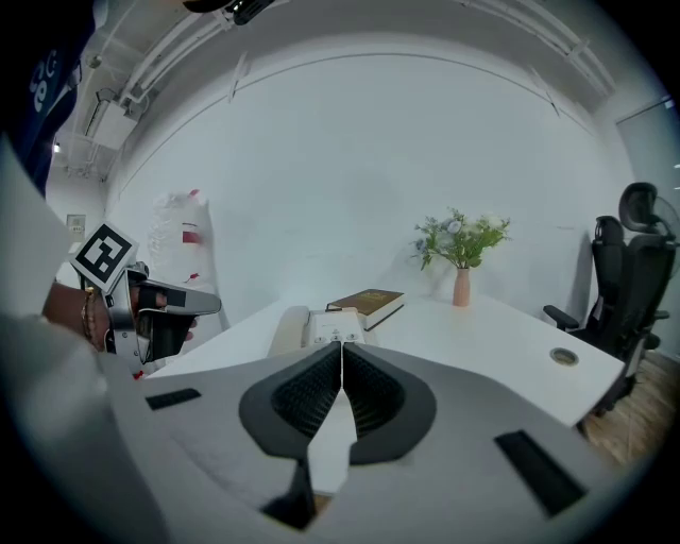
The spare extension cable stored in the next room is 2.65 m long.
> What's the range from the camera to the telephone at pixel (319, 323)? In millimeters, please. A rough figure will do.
roughly 315 mm
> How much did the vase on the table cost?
Can't tell from the photo.
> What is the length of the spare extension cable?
2.65 m
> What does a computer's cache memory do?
It keeps frequently used data close to the processor so it can be reached faster.
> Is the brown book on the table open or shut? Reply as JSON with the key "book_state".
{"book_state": "shut"}
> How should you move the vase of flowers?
Grip the vase gently around its body and keep it upright so the flowers don't tip it over.
